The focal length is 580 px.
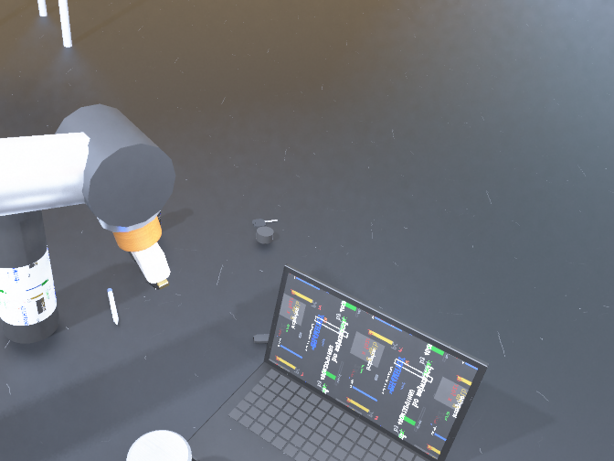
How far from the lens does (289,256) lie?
1.17 metres

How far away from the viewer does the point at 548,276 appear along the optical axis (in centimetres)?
122.8

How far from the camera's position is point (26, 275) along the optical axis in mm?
827

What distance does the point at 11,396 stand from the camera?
81.5 centimetres

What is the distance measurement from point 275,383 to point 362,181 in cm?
70.0

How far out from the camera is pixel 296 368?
88.8 cm

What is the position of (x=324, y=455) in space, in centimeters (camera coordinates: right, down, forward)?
(2.4, 30.9, 79.7)

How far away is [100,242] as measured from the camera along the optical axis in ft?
3.70

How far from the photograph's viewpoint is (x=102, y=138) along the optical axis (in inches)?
23.67

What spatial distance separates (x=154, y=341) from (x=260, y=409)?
0.22m

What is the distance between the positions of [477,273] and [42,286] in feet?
2.71

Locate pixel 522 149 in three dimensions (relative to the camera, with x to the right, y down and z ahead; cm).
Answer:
(62.3, -23.5, 172.6)

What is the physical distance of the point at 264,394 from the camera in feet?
2.84

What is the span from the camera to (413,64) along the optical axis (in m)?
2.25

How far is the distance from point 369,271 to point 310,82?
1000 millimetres

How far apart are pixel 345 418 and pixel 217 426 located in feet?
0.61

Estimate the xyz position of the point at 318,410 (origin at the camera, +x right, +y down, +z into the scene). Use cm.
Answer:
(1.6, 26.5, 85.7)
